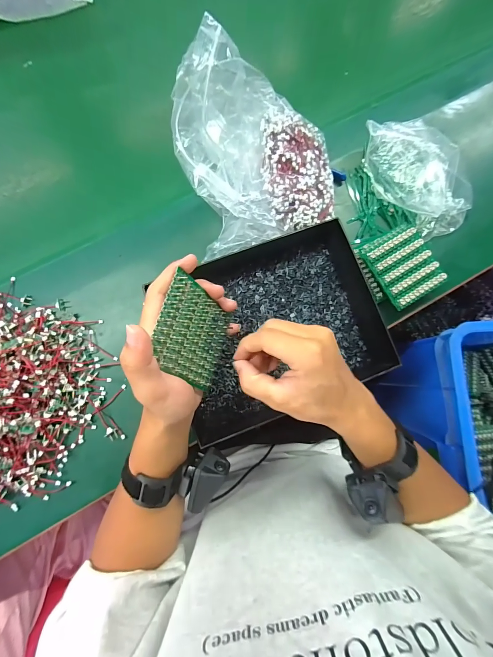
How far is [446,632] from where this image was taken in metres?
0.188

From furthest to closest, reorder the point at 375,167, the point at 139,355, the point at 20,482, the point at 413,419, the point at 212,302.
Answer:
1. the point at 413,419
2. the point at 375,167
3. the point at 20,482
4. the point at 212,302
5. the point at 139,355

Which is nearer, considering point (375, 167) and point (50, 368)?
point (50, 368)

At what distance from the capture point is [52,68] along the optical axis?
469mm

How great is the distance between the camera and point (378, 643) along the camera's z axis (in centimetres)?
18.5

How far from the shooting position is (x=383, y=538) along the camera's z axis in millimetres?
305

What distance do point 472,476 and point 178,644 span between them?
1.431 feet

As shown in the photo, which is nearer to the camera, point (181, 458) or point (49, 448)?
point (181, 458)

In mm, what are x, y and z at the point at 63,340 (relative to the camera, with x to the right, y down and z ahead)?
(-229, 15, 371)

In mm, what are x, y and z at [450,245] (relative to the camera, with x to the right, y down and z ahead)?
(296, -121, 428)

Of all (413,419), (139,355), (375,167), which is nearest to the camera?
(139,355)

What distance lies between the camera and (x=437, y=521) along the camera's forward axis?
11.69 inches

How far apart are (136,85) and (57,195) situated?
0.252m

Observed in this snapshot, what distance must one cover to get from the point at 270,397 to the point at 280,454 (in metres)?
0.335

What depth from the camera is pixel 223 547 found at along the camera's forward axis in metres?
0.298

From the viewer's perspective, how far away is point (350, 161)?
0.443m

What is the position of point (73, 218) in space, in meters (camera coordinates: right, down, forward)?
(-0.356, -0.227, 0.610)

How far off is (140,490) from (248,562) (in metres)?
0.119

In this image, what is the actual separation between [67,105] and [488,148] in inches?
27.36

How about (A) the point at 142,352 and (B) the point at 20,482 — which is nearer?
(A) the point at 142,352

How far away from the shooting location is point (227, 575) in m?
0.260

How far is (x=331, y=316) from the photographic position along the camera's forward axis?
374 mm

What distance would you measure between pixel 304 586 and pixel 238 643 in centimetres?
6.2
